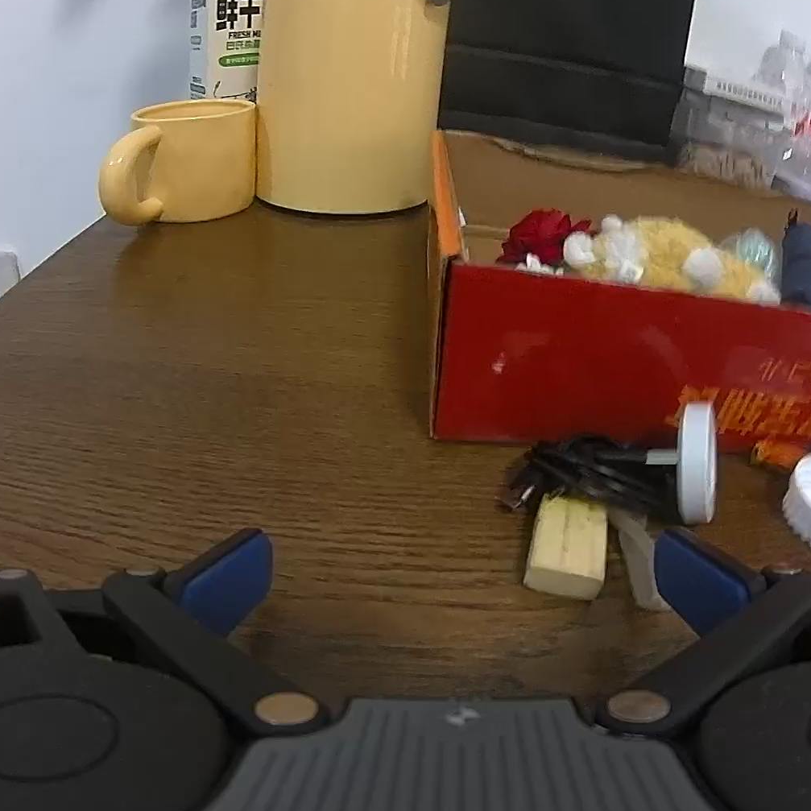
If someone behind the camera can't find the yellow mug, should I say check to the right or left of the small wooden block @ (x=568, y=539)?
Left.
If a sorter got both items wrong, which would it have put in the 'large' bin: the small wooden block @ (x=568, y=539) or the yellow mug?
The small wooden block.
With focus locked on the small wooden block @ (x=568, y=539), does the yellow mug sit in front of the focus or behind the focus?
Behind the focus.
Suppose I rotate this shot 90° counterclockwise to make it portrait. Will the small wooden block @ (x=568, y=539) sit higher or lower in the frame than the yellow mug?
Higher.
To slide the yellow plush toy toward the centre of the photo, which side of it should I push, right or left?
Right.
